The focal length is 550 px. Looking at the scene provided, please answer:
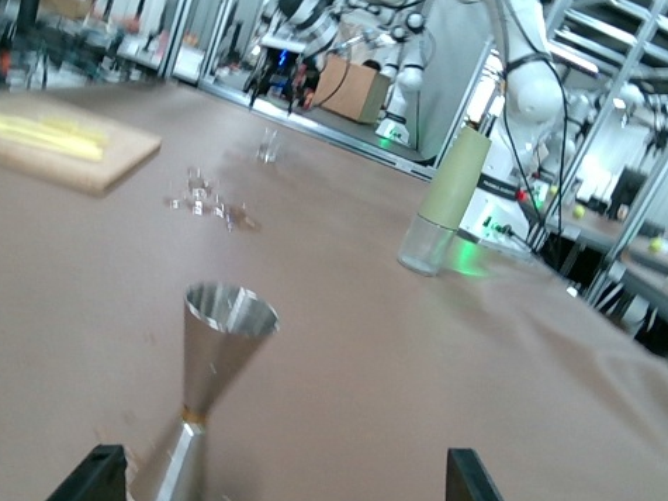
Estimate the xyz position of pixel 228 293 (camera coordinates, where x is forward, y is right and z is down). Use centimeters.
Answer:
(28.1, -5.5, 2.2)

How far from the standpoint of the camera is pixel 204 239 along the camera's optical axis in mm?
652

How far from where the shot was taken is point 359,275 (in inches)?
29.64

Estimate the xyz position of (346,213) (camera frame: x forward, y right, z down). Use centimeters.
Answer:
(105.9, 2.4, -7.2)

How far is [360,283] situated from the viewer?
72.4 cm

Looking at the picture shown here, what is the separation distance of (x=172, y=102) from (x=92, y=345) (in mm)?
1302

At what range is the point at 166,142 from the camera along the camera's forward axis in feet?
3.432

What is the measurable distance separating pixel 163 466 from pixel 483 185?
1134mm

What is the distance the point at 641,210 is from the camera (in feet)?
6.685

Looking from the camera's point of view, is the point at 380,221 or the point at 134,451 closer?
the point at 134,451

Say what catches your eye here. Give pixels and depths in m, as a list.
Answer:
- steel jigger (200, 397): 0.272 m

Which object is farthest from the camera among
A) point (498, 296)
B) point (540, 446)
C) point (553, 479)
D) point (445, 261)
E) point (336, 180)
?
point (336, 180)

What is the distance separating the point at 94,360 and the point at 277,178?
2.592 ft

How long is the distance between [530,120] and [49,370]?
3.650ft

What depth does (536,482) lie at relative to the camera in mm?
441

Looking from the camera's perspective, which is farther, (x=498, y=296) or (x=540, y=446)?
(x=498, y=296)

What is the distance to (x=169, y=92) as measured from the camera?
1.711 m

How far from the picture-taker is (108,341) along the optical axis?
1.298 feet
